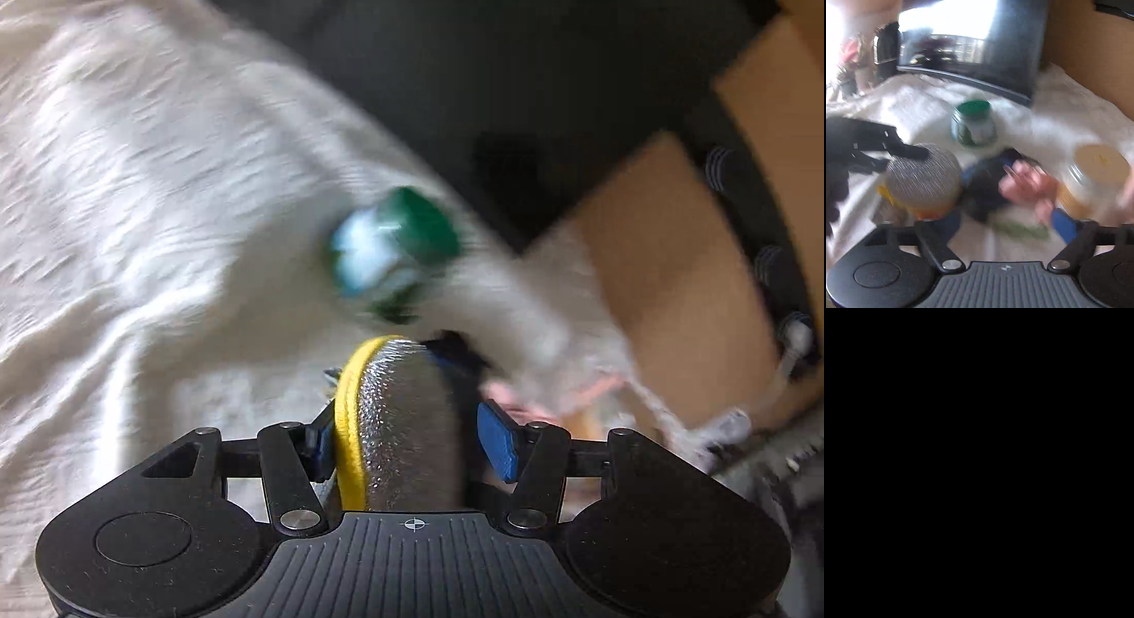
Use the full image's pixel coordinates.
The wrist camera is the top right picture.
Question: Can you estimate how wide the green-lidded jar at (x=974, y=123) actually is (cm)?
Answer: Approximately 8.1 centimetres.

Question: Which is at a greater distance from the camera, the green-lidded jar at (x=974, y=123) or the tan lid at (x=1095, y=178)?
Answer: Probably the green-lidded jar.

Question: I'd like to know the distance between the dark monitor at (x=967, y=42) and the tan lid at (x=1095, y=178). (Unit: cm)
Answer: The distance is about 39.7 centimetres.

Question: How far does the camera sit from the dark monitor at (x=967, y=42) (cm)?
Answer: Maybe 35.0 centimetres.

